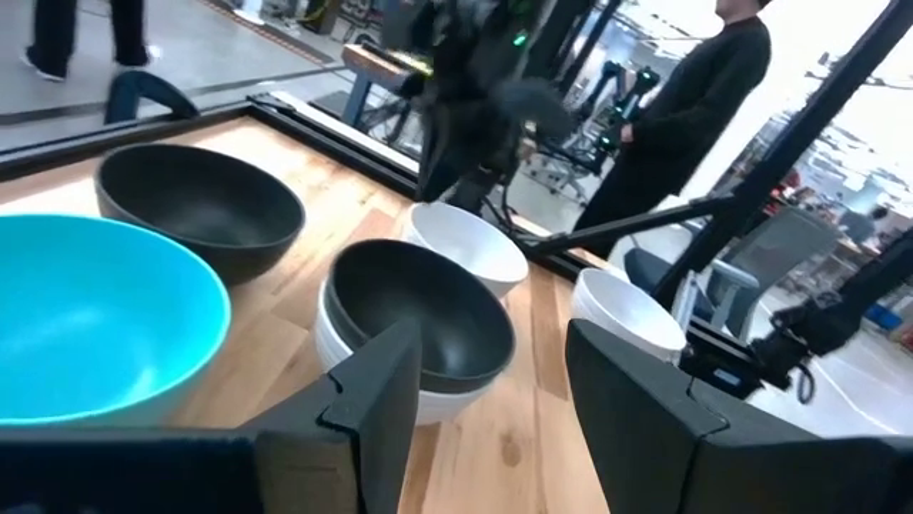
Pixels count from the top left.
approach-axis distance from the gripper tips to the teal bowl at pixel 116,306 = 17 cm
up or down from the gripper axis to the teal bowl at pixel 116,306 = Down
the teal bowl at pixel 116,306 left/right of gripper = Left
